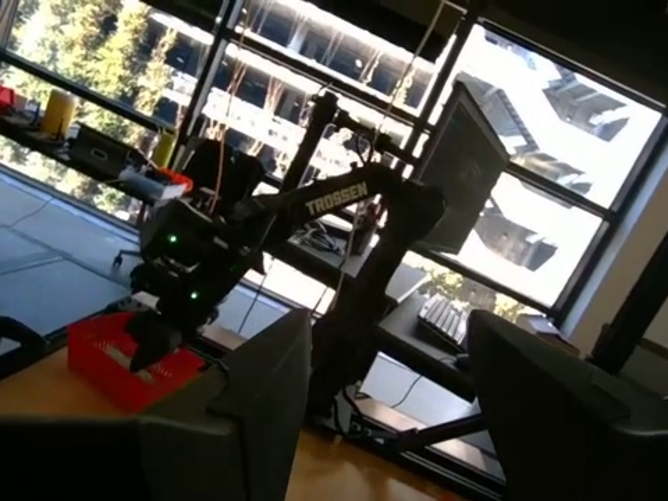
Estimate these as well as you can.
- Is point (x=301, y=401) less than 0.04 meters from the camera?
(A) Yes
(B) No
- (B) No
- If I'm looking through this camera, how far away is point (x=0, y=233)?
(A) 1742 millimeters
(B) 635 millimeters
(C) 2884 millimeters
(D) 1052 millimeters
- (C) 2884 millimeters
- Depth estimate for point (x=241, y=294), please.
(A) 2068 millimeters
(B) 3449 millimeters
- (B) 3449 millimeters
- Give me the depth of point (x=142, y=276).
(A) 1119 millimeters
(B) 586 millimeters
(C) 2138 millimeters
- (B) 586 millimeters
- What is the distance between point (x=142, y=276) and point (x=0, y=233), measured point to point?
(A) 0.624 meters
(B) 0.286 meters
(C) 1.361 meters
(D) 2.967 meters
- (D) 2.967 meters
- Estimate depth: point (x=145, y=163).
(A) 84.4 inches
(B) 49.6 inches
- (A) 84.4 inches
